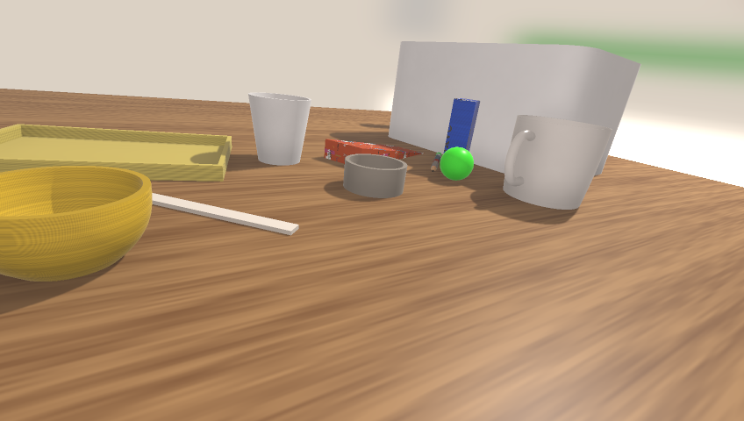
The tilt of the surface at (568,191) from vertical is 5°.
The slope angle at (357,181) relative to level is 89°.
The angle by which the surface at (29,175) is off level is 89°.
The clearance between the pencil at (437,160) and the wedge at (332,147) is 1.0 inches.
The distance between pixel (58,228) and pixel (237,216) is 4.7 inches.
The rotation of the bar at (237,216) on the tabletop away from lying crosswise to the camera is 14°.
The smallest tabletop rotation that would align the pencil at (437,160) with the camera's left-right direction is 76°.
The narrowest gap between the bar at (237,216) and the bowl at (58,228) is 1.8 inches.
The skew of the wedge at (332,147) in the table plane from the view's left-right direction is 55°.
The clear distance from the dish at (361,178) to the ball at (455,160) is 2.9 inches.
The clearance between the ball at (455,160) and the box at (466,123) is 1.0 inches.
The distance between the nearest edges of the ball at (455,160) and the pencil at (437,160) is 0.5 inches.
